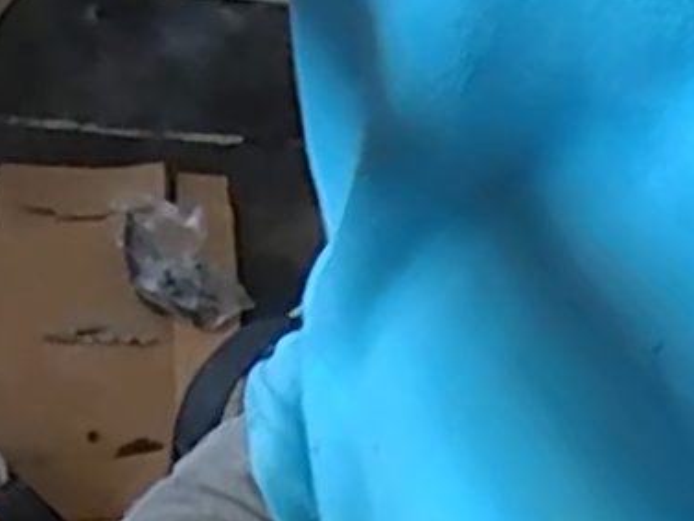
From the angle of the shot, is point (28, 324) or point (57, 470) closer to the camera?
point (57, 470)

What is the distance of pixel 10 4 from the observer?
1234 mm

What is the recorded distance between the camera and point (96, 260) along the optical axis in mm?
940

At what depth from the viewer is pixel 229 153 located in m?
1.031

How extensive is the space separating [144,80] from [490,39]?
930mm

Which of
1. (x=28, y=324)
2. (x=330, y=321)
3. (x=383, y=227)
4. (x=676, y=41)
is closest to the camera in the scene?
(x=676, y=41)

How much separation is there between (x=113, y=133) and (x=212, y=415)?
2.156 ft

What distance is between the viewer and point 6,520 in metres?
0.724

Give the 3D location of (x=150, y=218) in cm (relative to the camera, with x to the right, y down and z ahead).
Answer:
(-15.2, -3.3, 96.8)

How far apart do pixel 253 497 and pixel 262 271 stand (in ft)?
1.874

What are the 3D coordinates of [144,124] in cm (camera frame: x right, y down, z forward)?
(-17.3, -11.6, 106.9)

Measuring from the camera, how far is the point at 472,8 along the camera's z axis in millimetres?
217

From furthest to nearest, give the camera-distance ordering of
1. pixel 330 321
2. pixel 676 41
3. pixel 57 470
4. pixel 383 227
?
pixel 57 470 > pixel 330 321 > pixel 383 227 > pixel 676 41

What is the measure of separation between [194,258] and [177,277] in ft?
0.088

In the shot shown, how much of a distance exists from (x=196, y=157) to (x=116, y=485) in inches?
12.62

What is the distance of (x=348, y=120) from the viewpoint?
304mm

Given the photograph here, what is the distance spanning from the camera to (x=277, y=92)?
43.25 inches

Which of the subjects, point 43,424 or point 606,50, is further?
point 43,424

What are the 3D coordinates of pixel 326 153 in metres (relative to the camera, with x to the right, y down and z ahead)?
(-0.005, -0.028, 0.330)

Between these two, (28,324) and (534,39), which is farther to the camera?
(28,324)

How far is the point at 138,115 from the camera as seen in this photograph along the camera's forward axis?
3.543 ft

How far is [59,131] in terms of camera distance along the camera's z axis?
1046 millimetres

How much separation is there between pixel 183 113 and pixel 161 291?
0.825ft
